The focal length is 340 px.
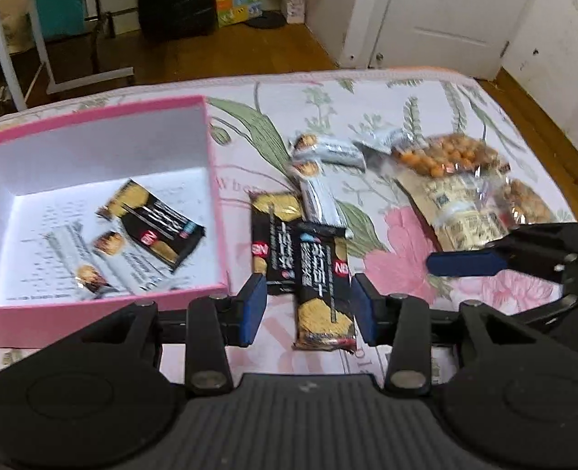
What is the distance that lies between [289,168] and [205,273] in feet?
0.498

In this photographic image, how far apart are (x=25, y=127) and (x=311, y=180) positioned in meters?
0.330

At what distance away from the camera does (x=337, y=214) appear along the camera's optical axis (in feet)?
1.193

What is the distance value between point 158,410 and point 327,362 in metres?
0.265

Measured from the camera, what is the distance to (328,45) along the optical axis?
4.592ft

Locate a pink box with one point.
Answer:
(83, 321)

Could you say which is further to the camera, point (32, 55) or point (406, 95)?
point (32, 55)

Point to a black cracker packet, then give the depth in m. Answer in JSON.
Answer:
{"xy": [156, 225], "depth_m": 0.337}

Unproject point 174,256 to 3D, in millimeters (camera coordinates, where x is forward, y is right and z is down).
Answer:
(323, -112, 23)

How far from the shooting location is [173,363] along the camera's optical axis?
0.923 ft

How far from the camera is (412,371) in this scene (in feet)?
0.213

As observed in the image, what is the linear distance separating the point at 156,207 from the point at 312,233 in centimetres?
16.9

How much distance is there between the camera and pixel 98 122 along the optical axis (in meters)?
0.298

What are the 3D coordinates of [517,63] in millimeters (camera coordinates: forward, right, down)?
(1364, 1233, -899)

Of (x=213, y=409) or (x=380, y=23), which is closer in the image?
(x=213, y=409)

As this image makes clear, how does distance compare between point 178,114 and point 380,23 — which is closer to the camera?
point 178,114

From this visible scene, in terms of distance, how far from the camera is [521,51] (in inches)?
51.34

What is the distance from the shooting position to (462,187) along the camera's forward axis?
1.225 ft

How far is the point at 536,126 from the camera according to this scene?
1.374m
